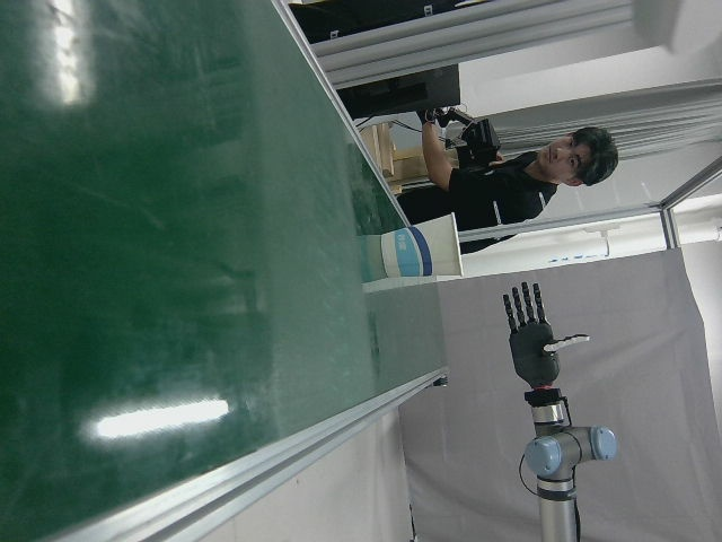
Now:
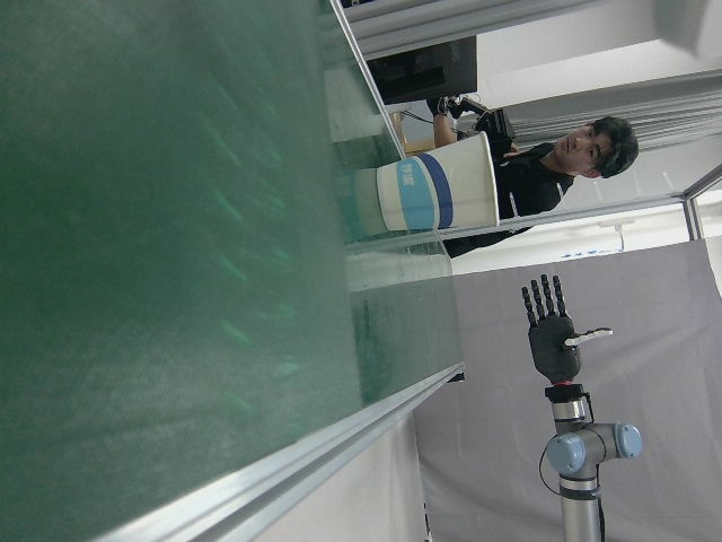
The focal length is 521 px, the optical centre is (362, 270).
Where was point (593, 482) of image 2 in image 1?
[569, 483]
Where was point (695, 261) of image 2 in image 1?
[671, 269]
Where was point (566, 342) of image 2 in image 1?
[545, 348]
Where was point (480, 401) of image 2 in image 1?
[464, 404]
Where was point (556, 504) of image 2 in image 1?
[536, 504]
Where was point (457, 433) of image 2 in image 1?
[442, 435]
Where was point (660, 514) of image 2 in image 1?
[638, 514]
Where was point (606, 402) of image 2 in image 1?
[586, 405]
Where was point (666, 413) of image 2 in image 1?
[643, 416]
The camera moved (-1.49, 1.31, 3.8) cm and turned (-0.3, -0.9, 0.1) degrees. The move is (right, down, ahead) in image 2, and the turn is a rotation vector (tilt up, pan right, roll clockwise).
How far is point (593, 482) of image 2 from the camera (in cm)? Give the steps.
In image 1: (569, 483)
Lens distortion: small
Corrected for the turn = (569, 483) rotated by (0.3, 0.9, -0.1) degrees = (578, 481)
Parallax in x = 578 − 593 = -15 px
Pixels from centre = 578 − 362 = 216 px
Depth = (focal length × move right − pixels from centre × move ahead) / parallax = (521 × (-1.49) − 216 × 3.8) / (-15) = (-776.29 − 820.8) / (-15) = -1597.09 / (-15) = 106.5 cm
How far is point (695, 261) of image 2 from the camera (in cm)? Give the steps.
In image 1: (671, 269)
Lens distortion: small
Corrected for the turn = (671, 269) rotated by (0.3, 0.9, -0.1) degrees = (682, 266)
Parallax in x = 682 − 695 = -13 px
Pixels from centre = 682 − 362 = 320 px
Depth = (focal length × move right − pixels from centre × move ahead) / parallax = (521 × (-1.49) − 320 × 3.8) / (-13) = (-776.29 − 1216) / (-13) = -1992.29 / (-13) = 153.3 cm
